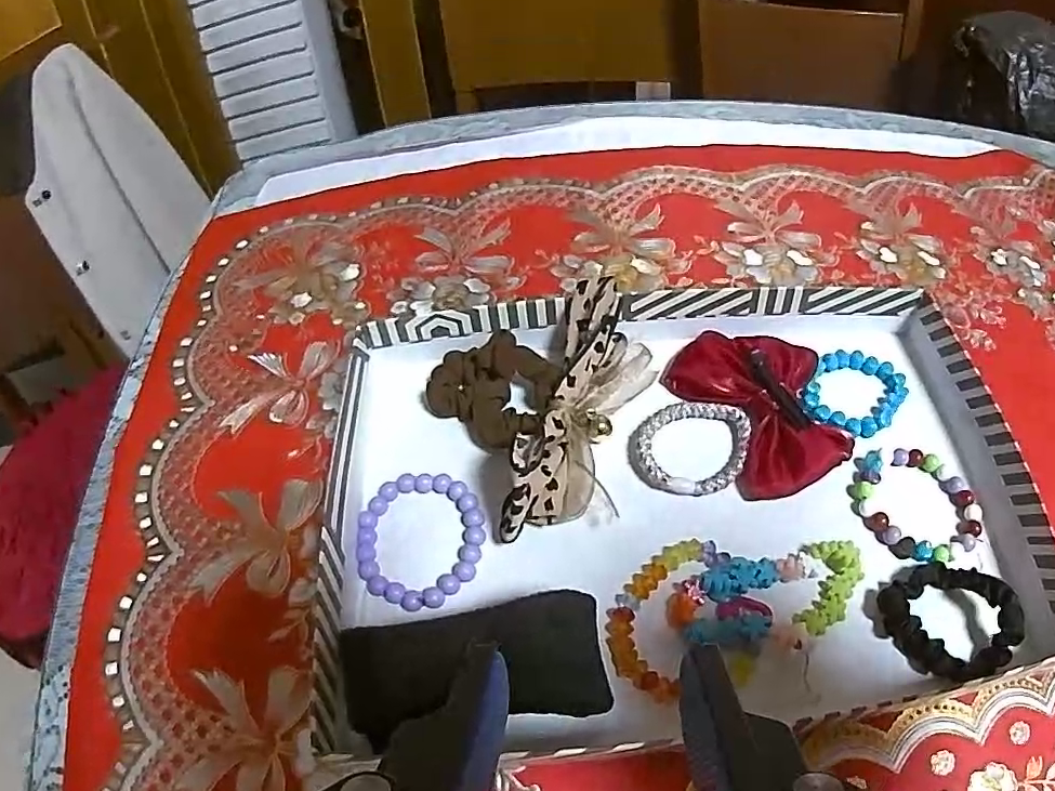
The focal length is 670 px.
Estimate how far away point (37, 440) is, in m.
0.764
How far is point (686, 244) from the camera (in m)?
0.431
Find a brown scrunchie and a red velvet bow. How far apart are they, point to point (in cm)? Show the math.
Brown scrunchie: pixel (472, 380), depth: about 34.3 cm
Red velvet bow: pixel (790, 453), depth: about 31.6 cm
Difference across the image: about 16.5 cm
Depth difference = 34.3 - 31.6 = 2.7 cm
Total distance = sqrt(difference across the image^2 + depth difference^2) = sqrt(16.5^2 + 2.7^2) = 16.7 cm
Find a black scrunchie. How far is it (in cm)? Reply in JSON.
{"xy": [898, 624], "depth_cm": 27.4}
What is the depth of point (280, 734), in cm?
25.9
